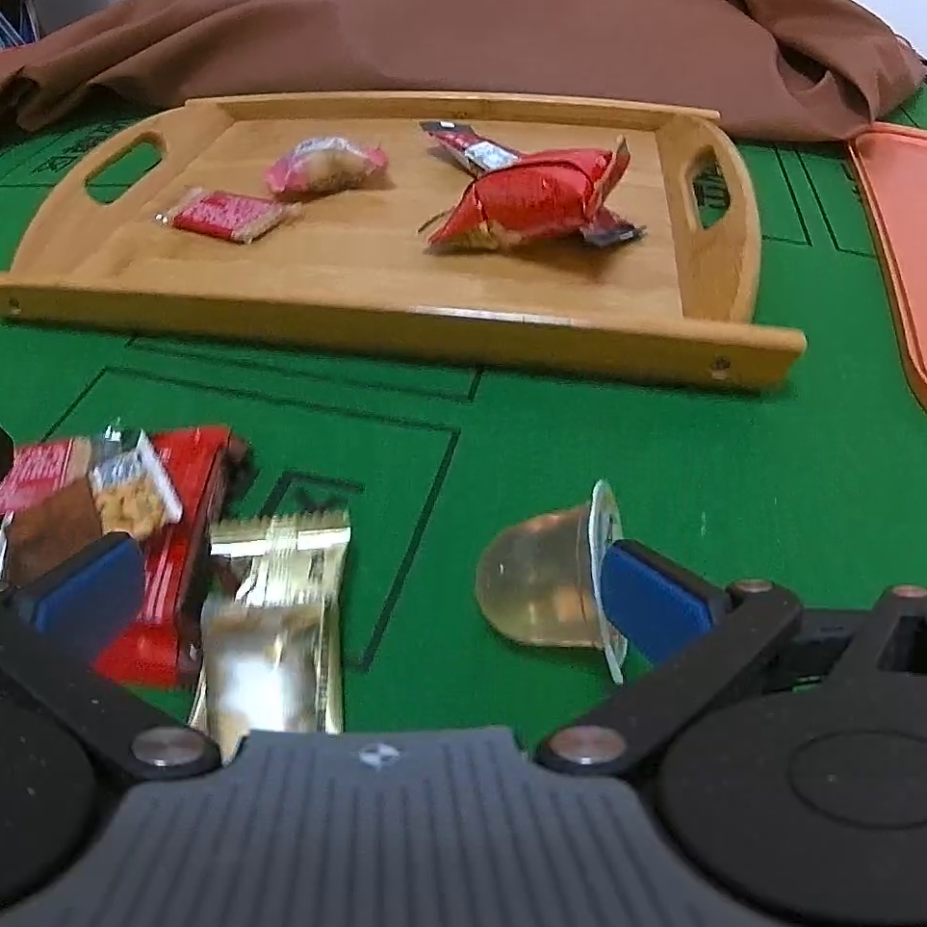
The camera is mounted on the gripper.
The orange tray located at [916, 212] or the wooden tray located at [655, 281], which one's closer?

wooden tray

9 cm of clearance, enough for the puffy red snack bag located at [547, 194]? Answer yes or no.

yes

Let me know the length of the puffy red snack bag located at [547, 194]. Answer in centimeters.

8.0

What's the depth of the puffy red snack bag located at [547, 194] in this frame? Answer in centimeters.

28.7

